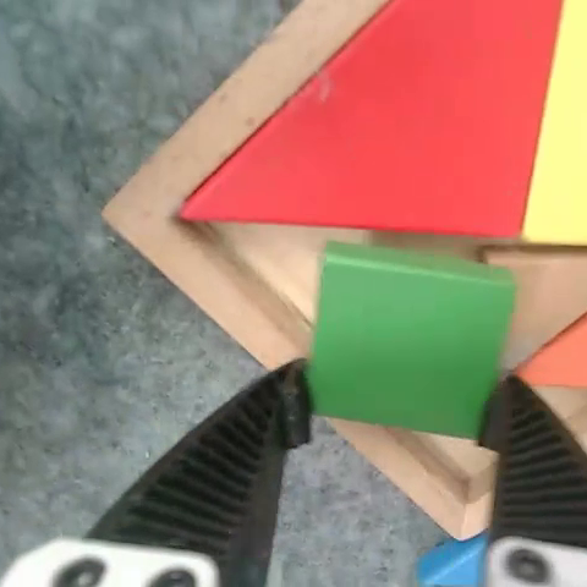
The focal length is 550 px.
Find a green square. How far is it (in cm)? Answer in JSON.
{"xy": [411, 330], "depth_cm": 11.4}
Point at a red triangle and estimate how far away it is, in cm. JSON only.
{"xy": [411, 135], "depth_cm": 10.8}
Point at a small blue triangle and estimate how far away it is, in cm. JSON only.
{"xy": [451, 563], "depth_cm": 16.0}
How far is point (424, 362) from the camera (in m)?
0.12
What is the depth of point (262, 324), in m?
0.13
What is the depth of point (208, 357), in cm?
14.4
